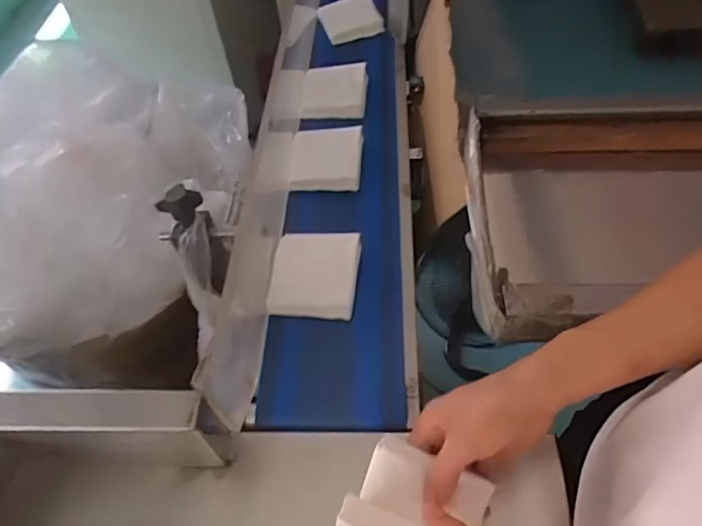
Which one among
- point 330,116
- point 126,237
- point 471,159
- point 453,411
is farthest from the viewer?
point 126,237

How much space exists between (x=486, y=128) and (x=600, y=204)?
197 millimetres

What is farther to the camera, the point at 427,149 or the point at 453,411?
the point at 427,149

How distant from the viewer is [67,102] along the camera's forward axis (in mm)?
944

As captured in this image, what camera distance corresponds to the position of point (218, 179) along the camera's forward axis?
3.243 ft

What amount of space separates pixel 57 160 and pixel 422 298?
0.882 meters

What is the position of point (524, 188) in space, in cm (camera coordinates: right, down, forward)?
(22.5, -9.7, 68.4)

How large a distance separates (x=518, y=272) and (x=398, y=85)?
1.114 ft

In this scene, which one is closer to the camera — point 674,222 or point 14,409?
point 14,409

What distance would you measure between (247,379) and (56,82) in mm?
712

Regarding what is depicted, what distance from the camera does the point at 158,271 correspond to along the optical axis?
2.911ft

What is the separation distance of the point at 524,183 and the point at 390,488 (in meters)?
0.437

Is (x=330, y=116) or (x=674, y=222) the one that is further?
(x=330, y=116)

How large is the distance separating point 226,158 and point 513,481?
728 mm

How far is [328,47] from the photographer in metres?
0.934

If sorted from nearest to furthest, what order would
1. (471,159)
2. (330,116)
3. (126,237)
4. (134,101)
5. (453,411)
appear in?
(453,411)
(471,159)
(330,116)
(126,237)
(134,101)

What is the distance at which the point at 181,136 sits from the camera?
1.039m

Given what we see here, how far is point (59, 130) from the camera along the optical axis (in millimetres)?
895

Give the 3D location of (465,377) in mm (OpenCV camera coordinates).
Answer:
(313, 311, 1438)

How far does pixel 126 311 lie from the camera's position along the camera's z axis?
34.60 inches

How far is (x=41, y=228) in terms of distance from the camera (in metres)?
0.829

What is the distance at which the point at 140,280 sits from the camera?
88.2cm

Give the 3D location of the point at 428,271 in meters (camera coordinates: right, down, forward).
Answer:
(0.203, 0.022, 1.371)
